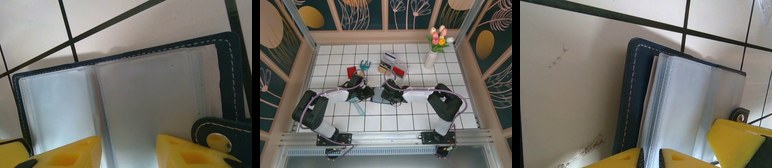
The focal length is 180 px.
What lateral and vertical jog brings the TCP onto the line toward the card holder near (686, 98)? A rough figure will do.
right: 1 inch and up: 0 inches

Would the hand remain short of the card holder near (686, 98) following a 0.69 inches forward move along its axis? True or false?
true

